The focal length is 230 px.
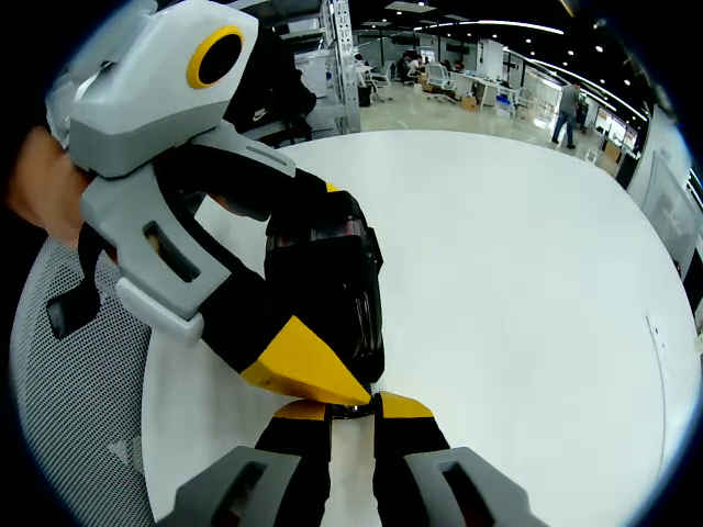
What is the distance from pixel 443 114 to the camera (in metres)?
2.43

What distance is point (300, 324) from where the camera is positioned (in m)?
0.08

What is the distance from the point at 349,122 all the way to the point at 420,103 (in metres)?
3.12

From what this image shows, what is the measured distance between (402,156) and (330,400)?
12.84 inches

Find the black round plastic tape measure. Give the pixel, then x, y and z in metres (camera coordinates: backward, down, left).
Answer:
(327, 280), at (-0.094, 0.001, 0.010)

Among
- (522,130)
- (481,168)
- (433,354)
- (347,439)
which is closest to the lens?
(347,439)

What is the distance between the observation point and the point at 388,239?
20.6 centimetres

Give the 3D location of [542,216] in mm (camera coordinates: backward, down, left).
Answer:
(-214, -79, -238)

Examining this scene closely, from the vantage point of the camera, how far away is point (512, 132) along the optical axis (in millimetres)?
2190

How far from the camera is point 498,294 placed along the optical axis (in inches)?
6.28

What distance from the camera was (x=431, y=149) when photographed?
0.32 m

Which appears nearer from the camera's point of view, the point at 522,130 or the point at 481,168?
the point at 481,168

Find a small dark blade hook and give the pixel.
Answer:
[354,413]

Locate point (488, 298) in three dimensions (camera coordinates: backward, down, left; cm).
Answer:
(-15.9, 1.5, -10.5)

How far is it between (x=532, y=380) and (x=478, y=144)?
1.334 ft

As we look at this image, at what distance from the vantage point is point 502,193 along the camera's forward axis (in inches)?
9.54

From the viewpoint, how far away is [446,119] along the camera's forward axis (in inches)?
91.47

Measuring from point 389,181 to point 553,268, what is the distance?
0.691 feet

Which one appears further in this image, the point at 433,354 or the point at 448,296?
the point at 448,296
